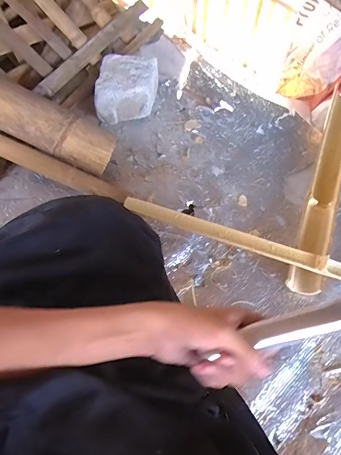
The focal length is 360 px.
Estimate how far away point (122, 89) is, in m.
0.724
